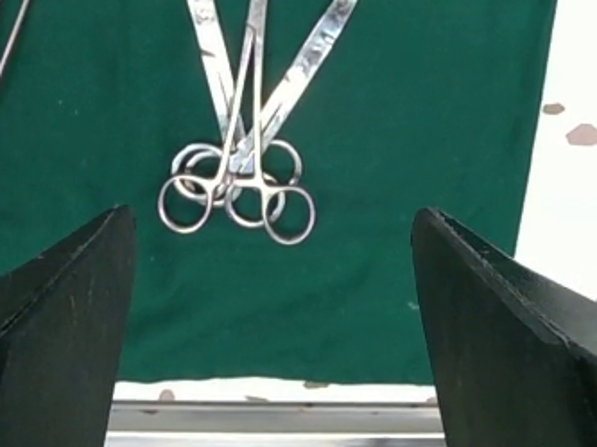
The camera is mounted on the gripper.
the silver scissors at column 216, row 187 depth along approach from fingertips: 10.8 centimetres
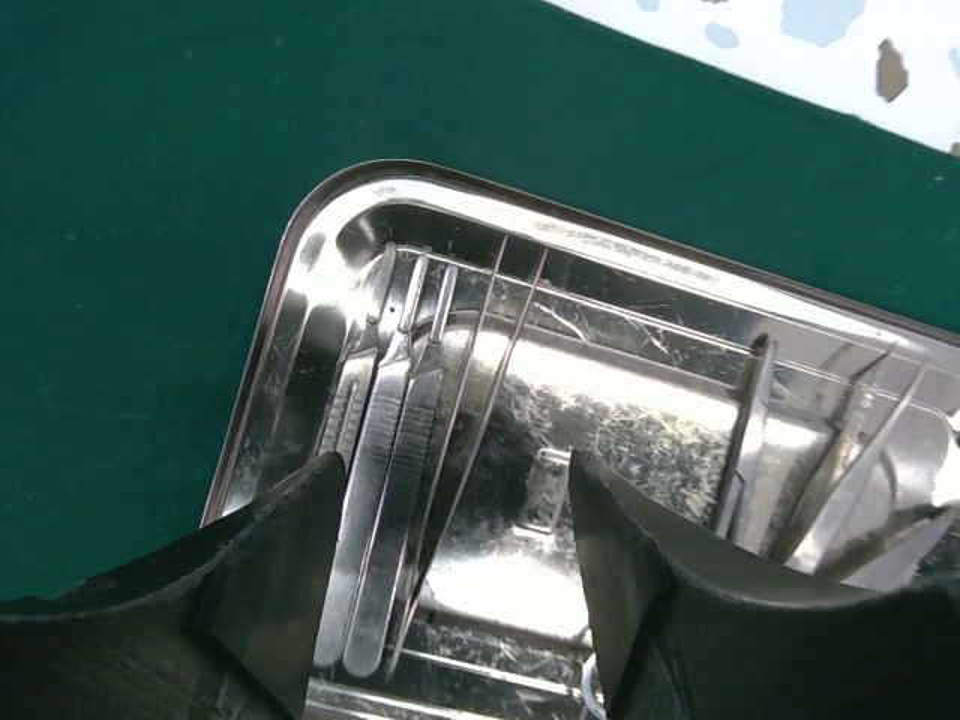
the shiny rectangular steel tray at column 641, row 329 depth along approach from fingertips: 4.9 centimetres
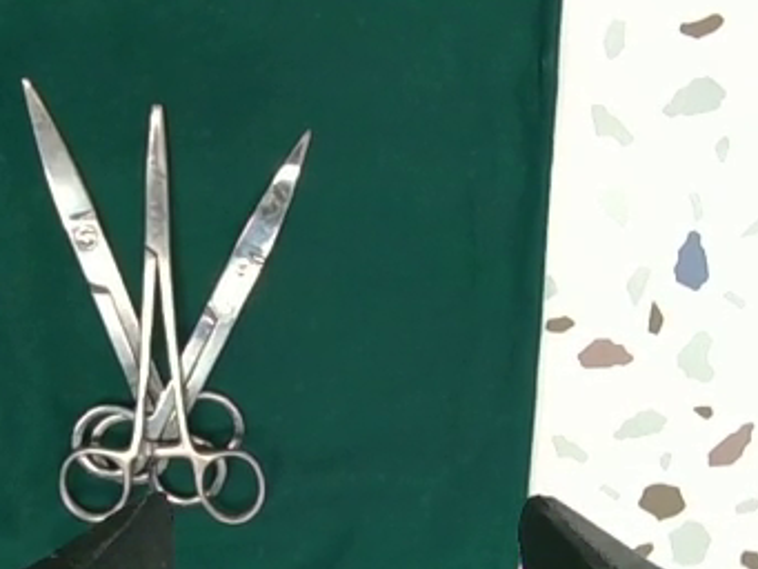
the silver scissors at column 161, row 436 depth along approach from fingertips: 10.6 centimetres
